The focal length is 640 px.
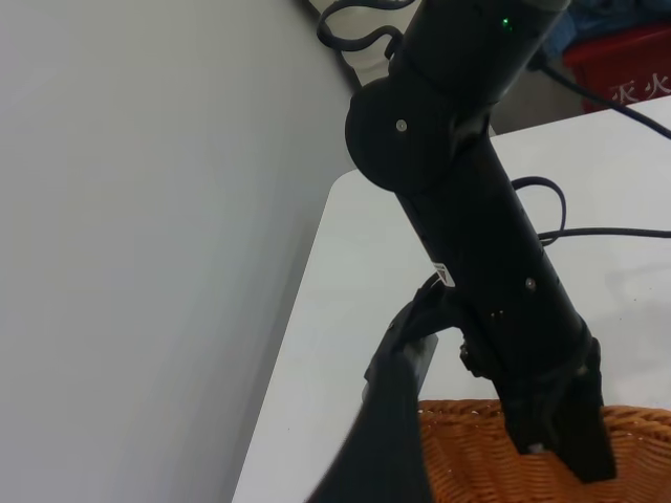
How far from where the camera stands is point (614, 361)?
562mm

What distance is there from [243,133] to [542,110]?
728mm

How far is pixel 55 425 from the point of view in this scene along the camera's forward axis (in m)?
0.524

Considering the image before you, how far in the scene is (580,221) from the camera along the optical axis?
0.662 metres

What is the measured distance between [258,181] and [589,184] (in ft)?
1.247

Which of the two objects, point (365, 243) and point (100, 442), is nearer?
point (100, 442)

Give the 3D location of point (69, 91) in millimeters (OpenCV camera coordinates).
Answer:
(-229, -141, 544)

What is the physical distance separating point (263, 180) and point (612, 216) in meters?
0.402

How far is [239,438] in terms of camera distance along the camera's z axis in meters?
0.736

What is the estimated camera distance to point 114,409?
1.877 ft

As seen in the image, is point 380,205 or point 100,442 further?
point 380,205

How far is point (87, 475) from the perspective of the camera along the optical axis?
0.552m

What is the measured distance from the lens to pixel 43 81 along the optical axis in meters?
0.521

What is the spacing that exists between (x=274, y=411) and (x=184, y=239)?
211mm

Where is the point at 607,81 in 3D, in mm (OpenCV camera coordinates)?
(458, -309, 1123)

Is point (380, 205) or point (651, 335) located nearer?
point (651, 335)

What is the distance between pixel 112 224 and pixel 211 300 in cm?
15.5

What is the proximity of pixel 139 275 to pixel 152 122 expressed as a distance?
0.151m

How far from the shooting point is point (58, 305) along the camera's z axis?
20.72 inches

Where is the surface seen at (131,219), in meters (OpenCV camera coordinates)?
(-0.196, -0.037, 0.598)

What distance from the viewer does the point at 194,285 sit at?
672 mm
